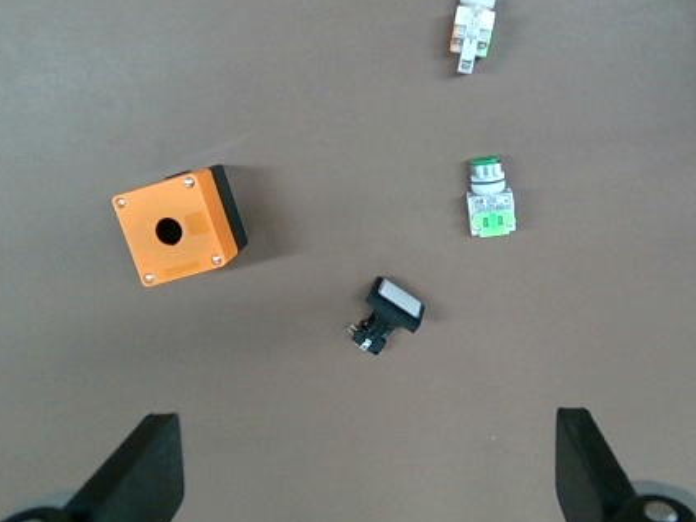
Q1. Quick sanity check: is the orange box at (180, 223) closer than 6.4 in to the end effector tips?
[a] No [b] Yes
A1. [a]

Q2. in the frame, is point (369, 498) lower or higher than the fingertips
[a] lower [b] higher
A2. [a]

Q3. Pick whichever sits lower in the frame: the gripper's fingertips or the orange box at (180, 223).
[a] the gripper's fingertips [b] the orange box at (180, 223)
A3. [a]

